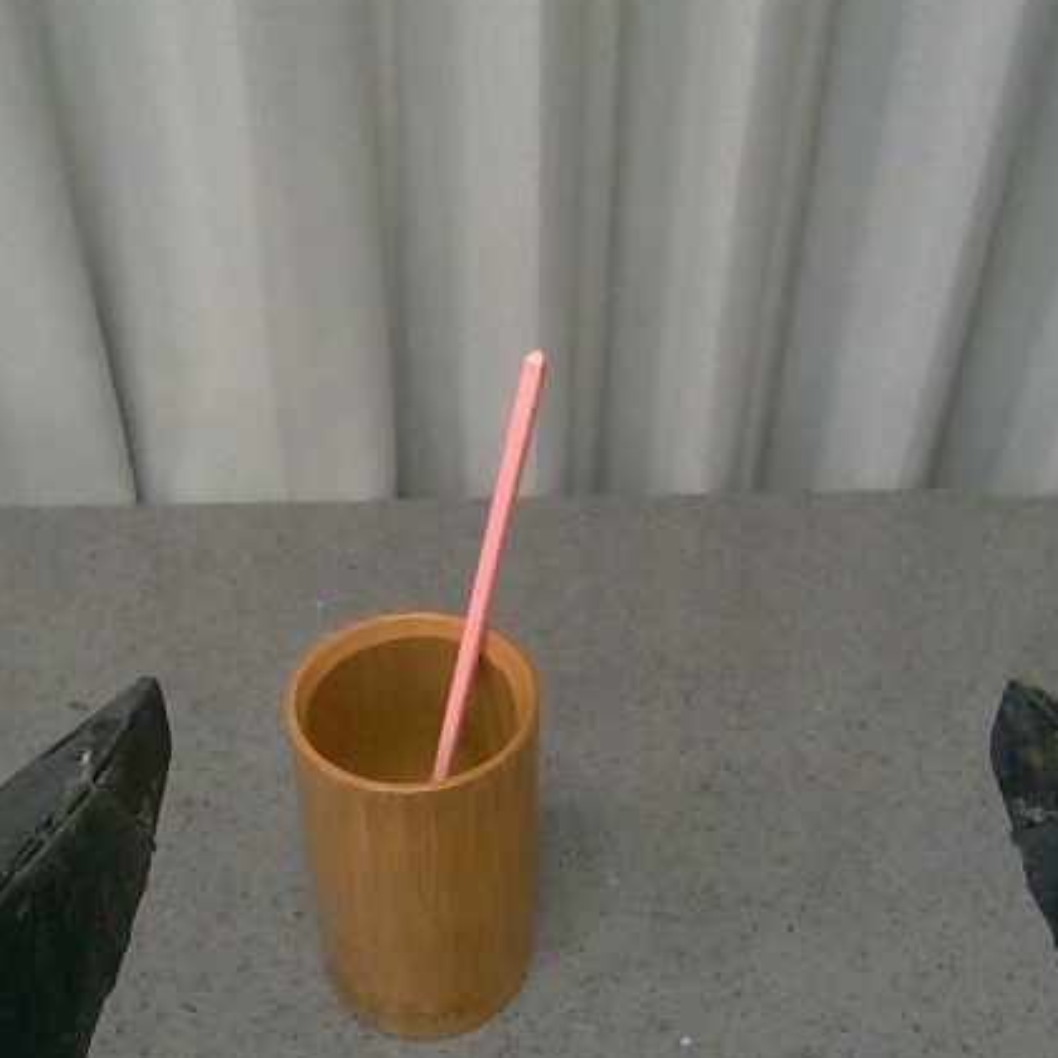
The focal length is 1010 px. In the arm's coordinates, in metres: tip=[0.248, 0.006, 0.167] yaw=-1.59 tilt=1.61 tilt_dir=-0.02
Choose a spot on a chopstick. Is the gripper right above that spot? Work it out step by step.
Chopstick: at (489, 573)
Going straight down, the gripper lands: below the image
Error right in the image ≈ -0.010 m
Error up in the image ≈ 0.203 m
Image right, in the arm's axes = (cos(yaw), sin(yaw)) = (cos(-1.59), sin(-1.59)) = (-0.019, -1.000)
Image up, in the arm's axes = (-sin(yaw), cos(yaw)) = (1.000, -0.019)
Move = error right × image right + error up × image up = -0.010 × (-0.019, -1.000) + 0.203 × (1.000, -0.019) = (0.203, 0.006) m
Target = tip + move = (0.248, 0.006) + (0.203, 0.006) = (0.451, 0.012) m
Length of the move = √(0.203² + 0.006²) = 0.203 m
Lined up (within 0.02 m)? 0.203 ≥ 0.02, so no
